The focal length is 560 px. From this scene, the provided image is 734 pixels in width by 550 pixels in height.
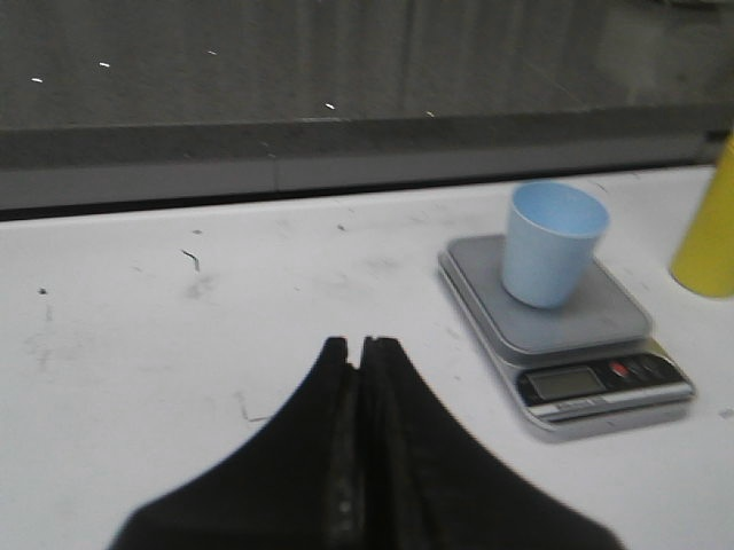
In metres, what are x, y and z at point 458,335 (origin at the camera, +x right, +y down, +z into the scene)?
(0.079, 0.075, 0.490)

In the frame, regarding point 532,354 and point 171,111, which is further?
point 171,111

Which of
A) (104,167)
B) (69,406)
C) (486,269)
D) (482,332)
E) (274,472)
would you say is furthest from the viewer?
(104,167)

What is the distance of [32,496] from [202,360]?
0.139 metres

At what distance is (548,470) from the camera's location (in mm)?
392

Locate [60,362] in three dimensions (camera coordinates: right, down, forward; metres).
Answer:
(-0.232, 0.085, 0.427)

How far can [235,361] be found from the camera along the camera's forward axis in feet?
1.459

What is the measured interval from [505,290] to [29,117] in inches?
18.28

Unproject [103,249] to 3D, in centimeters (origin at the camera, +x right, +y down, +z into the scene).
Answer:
(-25.1, 0.0, 53.9)

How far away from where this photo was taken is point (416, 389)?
0.093 m

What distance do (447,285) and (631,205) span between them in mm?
303

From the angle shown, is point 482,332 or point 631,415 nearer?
point 631,415

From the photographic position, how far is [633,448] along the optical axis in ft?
1.359

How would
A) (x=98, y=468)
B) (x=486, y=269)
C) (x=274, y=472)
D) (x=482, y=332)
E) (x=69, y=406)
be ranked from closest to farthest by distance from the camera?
(x=274, y=472)
(x=98, y=468)
(x=69, y=406)
(x=482, y=332)
(x=486, y=269)

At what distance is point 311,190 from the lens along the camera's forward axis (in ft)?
2.124

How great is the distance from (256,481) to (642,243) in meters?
0.651

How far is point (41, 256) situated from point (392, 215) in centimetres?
34.7

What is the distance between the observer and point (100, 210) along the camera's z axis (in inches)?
23.30

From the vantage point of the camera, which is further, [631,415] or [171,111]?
[171,111]

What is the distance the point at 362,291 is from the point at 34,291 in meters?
0.283

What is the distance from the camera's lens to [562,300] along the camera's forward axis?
46.7 centimetres

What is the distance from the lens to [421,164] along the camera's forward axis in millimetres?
662

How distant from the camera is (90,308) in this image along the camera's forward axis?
475 mm
